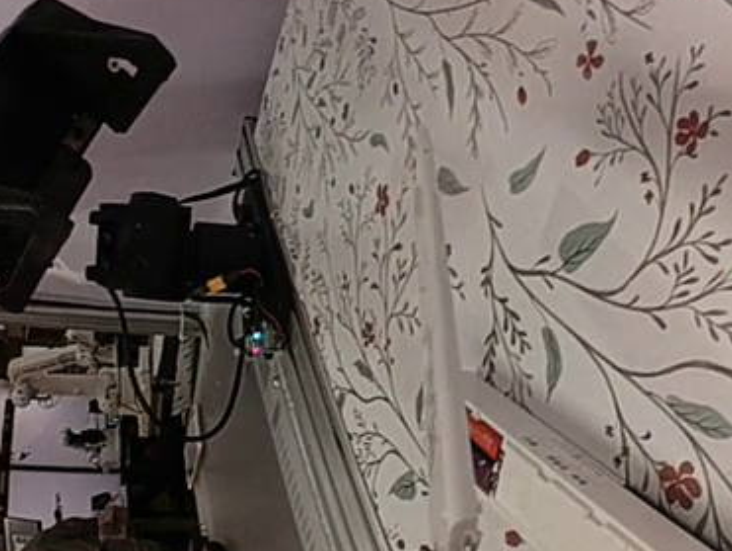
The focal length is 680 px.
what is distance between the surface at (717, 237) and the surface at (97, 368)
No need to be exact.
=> Roughly 142 cm.
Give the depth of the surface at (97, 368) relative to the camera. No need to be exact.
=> Roughly 140 cm.
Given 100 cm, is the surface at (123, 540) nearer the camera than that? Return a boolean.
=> False
